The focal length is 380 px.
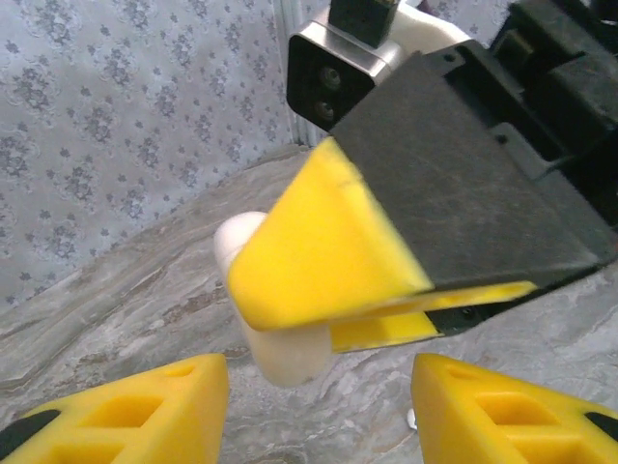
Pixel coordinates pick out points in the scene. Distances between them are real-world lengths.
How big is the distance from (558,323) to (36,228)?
2.070 ft

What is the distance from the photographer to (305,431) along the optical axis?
12.04 inches

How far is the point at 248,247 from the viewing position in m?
0.08

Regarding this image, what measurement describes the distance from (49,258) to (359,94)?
0.55 meters

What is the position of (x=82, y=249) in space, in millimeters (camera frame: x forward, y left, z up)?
(556, 342, -26)

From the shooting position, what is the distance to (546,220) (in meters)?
0.07

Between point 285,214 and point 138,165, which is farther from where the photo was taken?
point 138,165

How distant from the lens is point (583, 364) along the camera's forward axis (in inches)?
12.84

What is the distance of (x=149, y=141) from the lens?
0.60 metres

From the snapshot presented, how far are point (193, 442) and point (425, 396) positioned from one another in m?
0.05

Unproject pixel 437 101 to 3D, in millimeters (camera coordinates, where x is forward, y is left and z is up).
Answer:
(80, -26, 28)

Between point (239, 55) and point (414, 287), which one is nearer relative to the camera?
point (414, 287)

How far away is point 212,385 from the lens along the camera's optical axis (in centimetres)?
8.3

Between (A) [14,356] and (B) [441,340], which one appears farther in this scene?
(A) [14,356]

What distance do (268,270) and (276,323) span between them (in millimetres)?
11

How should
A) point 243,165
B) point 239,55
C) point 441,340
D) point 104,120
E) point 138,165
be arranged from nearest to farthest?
point 441,340, point 104,120, point 138,165, point 239,55, point 243,165

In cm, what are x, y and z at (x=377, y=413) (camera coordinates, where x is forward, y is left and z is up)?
(31.2, -5.2, -14.9)

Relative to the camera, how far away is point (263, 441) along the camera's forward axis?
0.30 m

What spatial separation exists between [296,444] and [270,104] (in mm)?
682

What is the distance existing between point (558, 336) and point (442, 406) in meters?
0.35

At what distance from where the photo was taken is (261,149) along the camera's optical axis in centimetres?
81.7

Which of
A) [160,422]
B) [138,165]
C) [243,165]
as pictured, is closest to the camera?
[160,422]

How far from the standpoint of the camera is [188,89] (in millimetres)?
641
